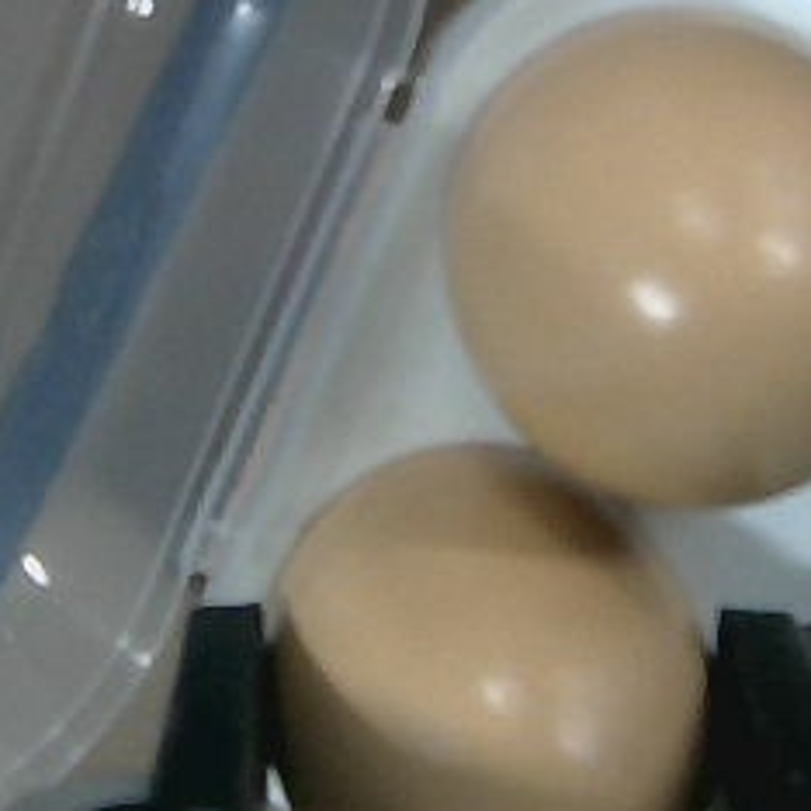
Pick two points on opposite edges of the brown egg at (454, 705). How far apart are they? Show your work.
Real size ≈ 3.8 cm
Endpoints: (278, 705), (705, 705)
Size in the image = 705 − 278 = 427 px
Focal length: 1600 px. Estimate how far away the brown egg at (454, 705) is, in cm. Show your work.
Depth = focal length × real size / size in the image = 1600 × 3.8 / 427 = 14.2 cm
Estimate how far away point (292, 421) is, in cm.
15.6
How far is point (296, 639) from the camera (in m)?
0.147
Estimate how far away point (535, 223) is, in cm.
13.3
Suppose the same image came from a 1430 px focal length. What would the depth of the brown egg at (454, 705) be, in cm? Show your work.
Depth = focal length × real size / size in the image = 1430 × 3.8 / 427 = 12.7 cm
